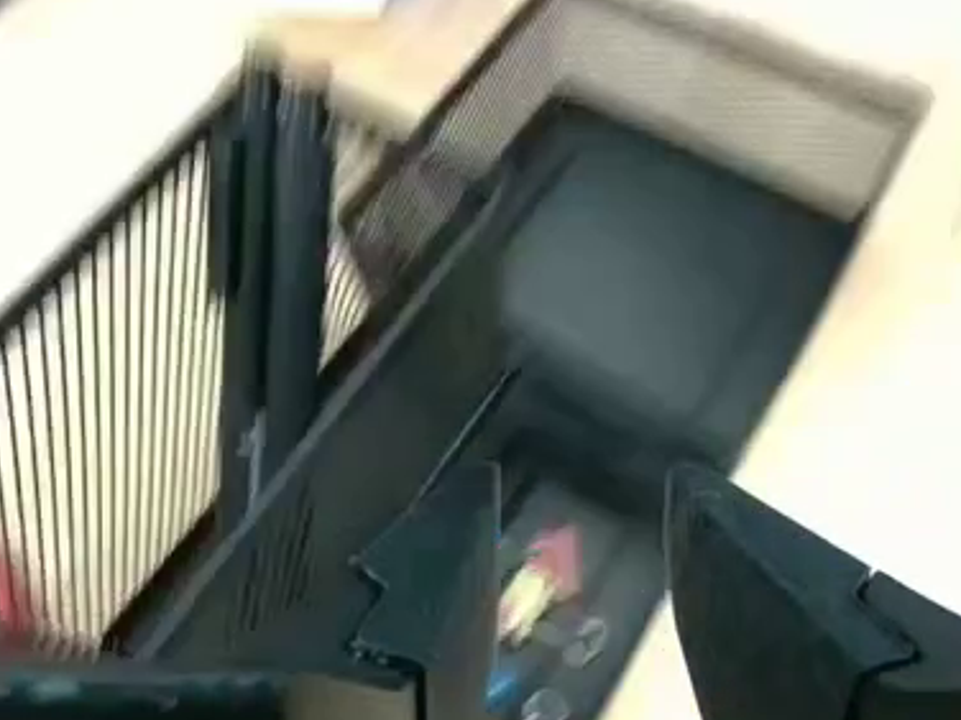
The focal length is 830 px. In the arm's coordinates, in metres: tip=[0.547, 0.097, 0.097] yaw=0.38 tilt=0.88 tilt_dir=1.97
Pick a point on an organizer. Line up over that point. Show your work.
Organizer: pixel (678, 279)
Going straight down, the gripper lands at: (564, 648)
Error right in the image ≈ 0.034 m
Error up in the image ≈ 0.097 m
Image right, in the arm's axes = (cos(yaw), sin(yaw)) = (cos(0.38), sin(0.38)) = (0.929, 0.371)
Image up, in the arm's axes = (-sin(yaw), cos(yaw)) = (-0.371, 0.929)
Move = error right × image right + error up × image up = 0.034 × (0.929, 0.371) + 0.097 × (-0.371, 0.929) = (-0.004, 0.103) m
New position = tip + move = (0.547, 0.097) + (-0.004, 0.103) = (0.543, 0.200) m
Distance to move = √((-0.004)² + 0.103²) = 0.103 m
Already lined up (within 0.02 m)? 0.103 ≥ 0.02, so no
